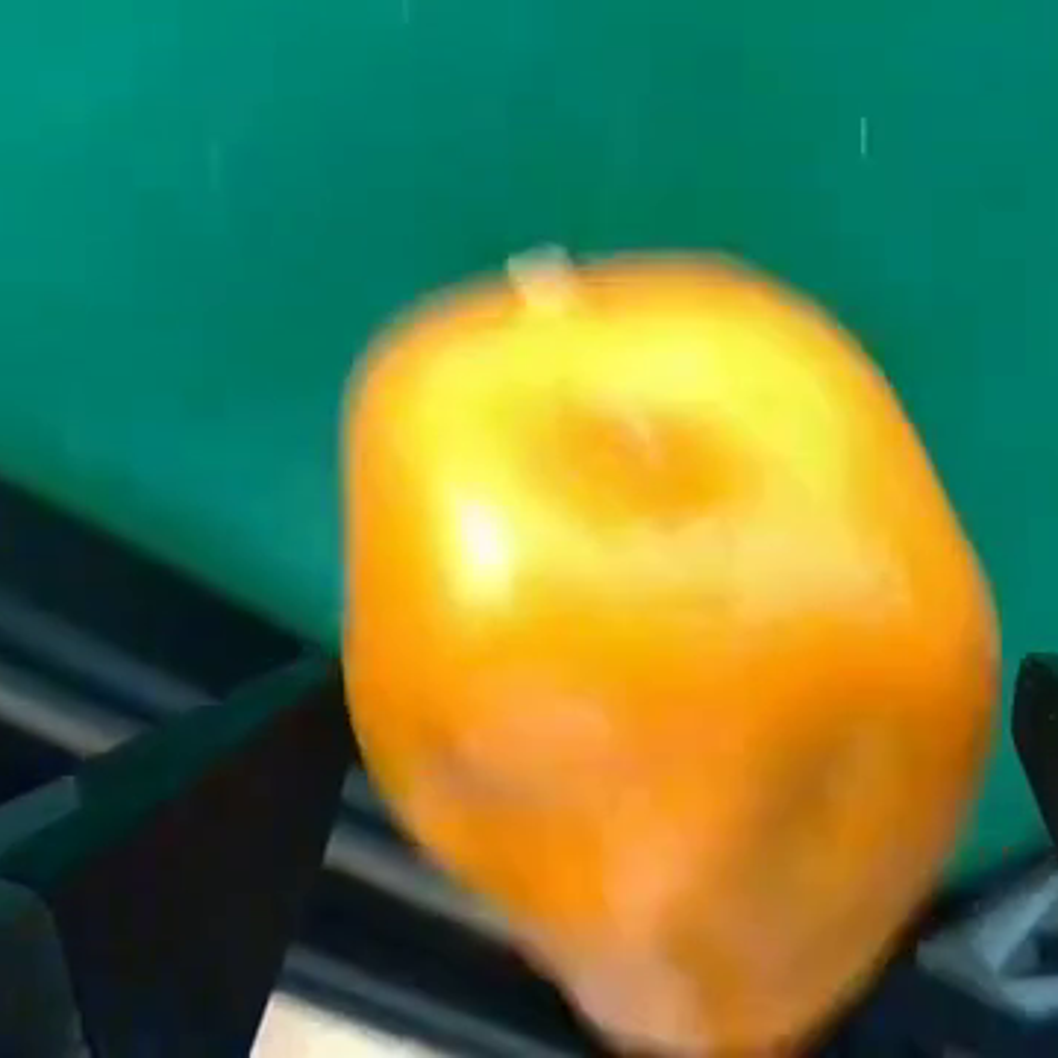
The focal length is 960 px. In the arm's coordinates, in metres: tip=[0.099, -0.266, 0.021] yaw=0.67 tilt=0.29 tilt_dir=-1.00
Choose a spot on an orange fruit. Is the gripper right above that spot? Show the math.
Orange fruit: at (671, 648)
Going straight down, the gripper lands at: (696, 705)
Offset right in the image ≈ -0.004 m
Offset up in the image ≈ 0.022 m
Image right, in the arm's axes = (cos(yaw), sin(yaw)) = (cos(0.67), sin(0.67)) = (0.784, 0.621)
Image up, in the arm's axes = (-sin(yaw), cos(yaw)) = (-0.621, 0.784)
Move = offset right × image right + offset up × image up = -0.004 × (0.784, 0.621) + 0.022 × (-0.621, 0.784) = (-0.017, 0.015) m
New position = tip + move = (0.099, -0.266) + (-0.017, 0.015) = (0.082, -0.251) m
Distance to move = √((-0.017)² + 0.015²) = 0.023 m
Lined up (within 0.02 m)? 0.023 ≥ 0.02, so no
